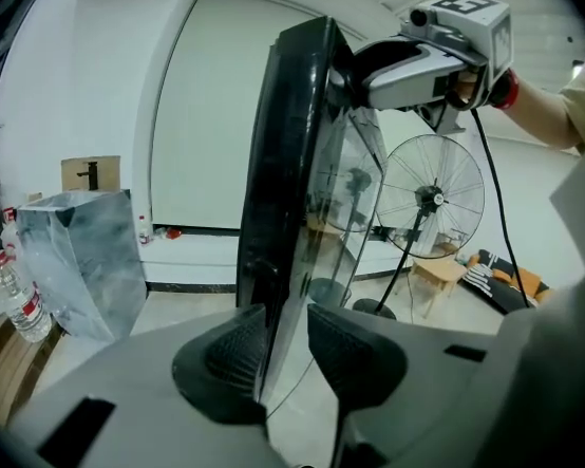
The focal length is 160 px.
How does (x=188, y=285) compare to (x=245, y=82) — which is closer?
(x=245, y=82)

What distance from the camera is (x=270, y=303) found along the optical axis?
0.330 ft

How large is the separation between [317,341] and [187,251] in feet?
3.961

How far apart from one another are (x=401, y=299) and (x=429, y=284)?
2.647 ft

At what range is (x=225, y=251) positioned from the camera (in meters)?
1.133

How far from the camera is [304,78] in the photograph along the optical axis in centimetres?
6.6

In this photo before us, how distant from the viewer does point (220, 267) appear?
1.136m

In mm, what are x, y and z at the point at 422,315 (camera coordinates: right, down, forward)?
(1342, 854, 1302)

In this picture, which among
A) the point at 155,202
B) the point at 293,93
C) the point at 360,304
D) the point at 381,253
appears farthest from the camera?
the point at 381,253

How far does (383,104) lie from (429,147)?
1025 millimetres

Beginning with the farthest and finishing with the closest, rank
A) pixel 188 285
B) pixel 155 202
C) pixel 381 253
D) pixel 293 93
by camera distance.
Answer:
pixel 381 253
pixel 188 285
pixel 155 202
pixel 293 93

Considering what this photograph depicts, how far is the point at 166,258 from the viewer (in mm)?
963

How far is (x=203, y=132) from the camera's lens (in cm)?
90.5

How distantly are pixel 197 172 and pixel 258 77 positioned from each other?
0.844 meters

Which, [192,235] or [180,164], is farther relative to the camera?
[192,235]

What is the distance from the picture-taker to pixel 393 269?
73.12 inches

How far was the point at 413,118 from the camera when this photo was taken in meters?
1.424

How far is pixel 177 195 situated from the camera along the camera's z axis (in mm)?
1012

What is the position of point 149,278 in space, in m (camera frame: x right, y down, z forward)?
(-1.098, 0.360, 0.962)

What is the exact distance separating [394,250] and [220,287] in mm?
2006

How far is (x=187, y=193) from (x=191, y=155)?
11.10 inches

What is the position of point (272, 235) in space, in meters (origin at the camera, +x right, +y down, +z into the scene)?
(-0.012, 0.001, 0.094)

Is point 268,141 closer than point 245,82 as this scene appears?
Yes
